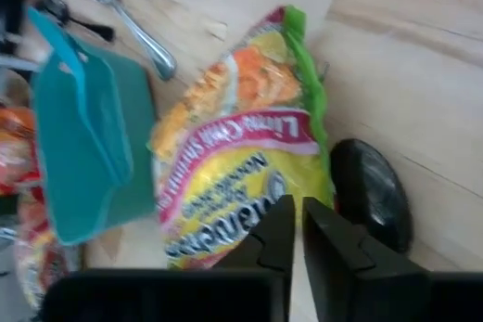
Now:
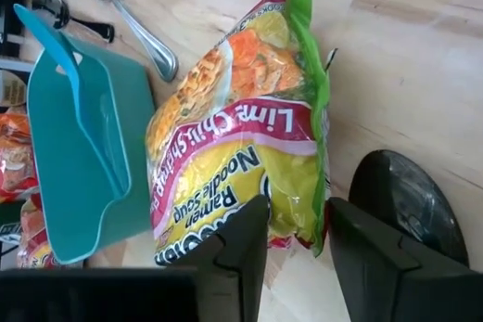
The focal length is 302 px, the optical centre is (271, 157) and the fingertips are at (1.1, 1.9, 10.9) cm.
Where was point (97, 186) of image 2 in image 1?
[97, 178]
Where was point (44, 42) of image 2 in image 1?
[54, 43]
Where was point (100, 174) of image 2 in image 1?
[100, 166]
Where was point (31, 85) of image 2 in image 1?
[40, 83]
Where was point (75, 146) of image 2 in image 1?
[78, 140]
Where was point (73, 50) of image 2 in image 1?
[79, 51]
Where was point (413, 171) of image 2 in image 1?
[376, 158]
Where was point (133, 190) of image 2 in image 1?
[134, 181]
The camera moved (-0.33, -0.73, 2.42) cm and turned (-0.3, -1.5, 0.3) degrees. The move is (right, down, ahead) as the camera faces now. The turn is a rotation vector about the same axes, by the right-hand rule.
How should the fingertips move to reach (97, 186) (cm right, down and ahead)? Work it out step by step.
Match in image 1: (97, 178)
Lens distortion: small, but the point shifts too little to triangulate reliably
Depth by eye ~ 26.6 cm
Right of the camera = (x - centre x) * depth / focal length = (97 - 271) * 26.6 / 302 = -15.3 cm
Down from the camera = (y - centre y) * depth / focal length = (186 - 157) * 26.6 / 302 = 2.6 cm
Offset = (right, down, depth) - fingertips = (-15.3, 2.6, 26.6) - (1.1, 1.9, 10.9) = (-16.4, 0.7, 15.7) cm
Is that point where the fingertips would close? no
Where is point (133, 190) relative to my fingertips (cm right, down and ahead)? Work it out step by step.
Match in image 1: (134, 181)
Lens distortion: small
Corrected for the turn = (134, 181) rotated by (0.3, 1.5, -0.3) degrees = (144, 180)
Disparity in x = 144 - 133 = 11 px
Pixels from centre = 144 - 271 = -127 px
Depth = (focal length * move right - pixels from centre * move ahead) / disparity = (302 * (-0.33) - (-127) * 2.42) / 11 = (-99.66 - (-307.34)) / 11 = 207.68 / 11 = 18.9 cm
Right of the camera = (x - centre x) * depth / focal length = (133 - 271) * 18.9 / 302 = -8.6 cm
Down from the camera = (y - centre y) * depth / focal length = (190 - 157) * 18.9 / 302 = 2.1 cm
Offset = (right, down, depth) - fingertips = (-8.6, 2.1, 18.9) - (1.1, 1.9, 10.9) = (-9.7, 0.2, 8.0) cm
Is that point where the fingertips would close? no
